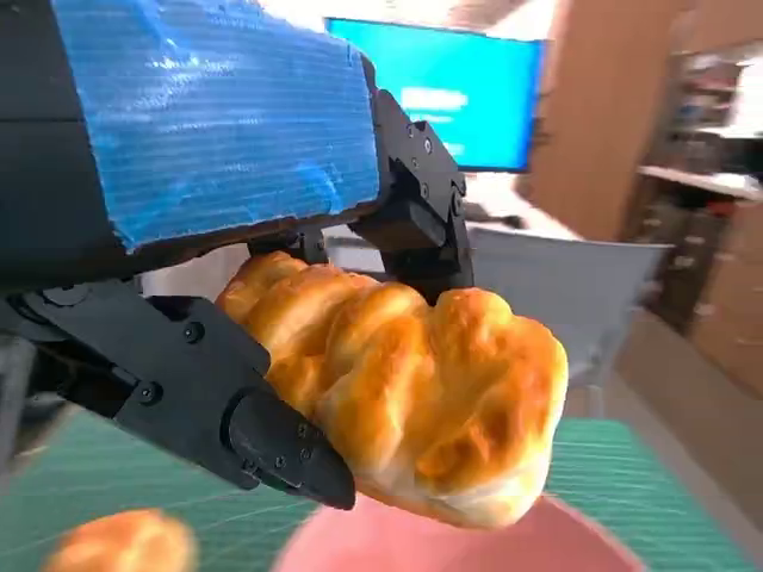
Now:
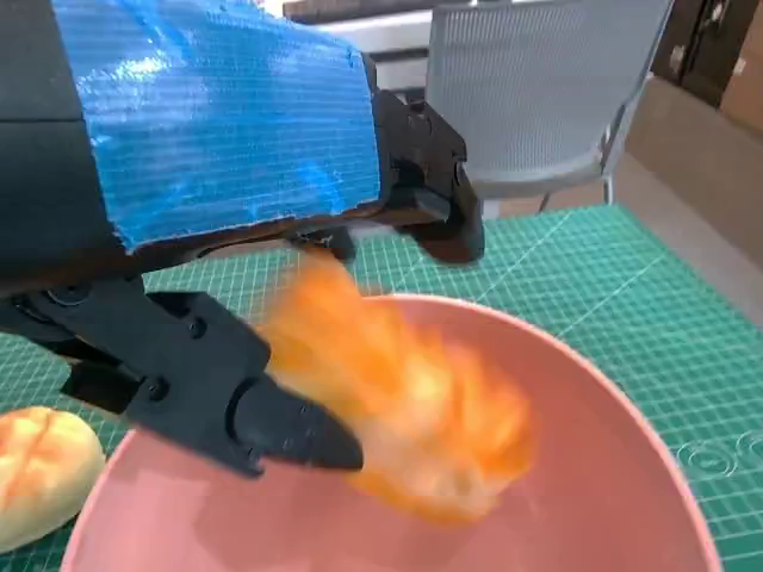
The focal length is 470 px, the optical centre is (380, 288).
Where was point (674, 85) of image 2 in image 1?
[651, 312]
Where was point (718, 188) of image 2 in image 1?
[694, 415]
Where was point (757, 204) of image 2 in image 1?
[731, 437]
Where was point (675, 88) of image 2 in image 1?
[652, 315]
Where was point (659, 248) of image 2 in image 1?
[661, 470]
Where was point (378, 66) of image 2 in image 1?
hidden
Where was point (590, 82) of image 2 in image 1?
[587, 307]
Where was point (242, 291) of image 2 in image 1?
hidden
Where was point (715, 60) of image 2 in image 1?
[686, 300]
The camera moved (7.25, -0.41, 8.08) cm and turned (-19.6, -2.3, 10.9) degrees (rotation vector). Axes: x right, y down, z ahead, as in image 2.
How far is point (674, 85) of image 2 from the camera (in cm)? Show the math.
Same point in image 1: (651, 312)
Lens distortion: small
With the camera's turn undone = (651, 312) rotated by (19.6, 2.3, -10.9) degrees = (679, 87)
Parallax in x = 679 − 674 = 5 px, too small to triangulate
Depth ≈ 259.1 cm
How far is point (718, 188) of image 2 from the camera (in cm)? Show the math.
Same point in image 1: (694, 415)
Lens distortion: small
With the camera's turn undone = (694, 415) rotated by (19.6, 2.3, -10.9) degrees = (722, 189)
Parallax in x = 722 − 718 = 4 px, too small to triangulate
Depth ≈ 177.8 cm
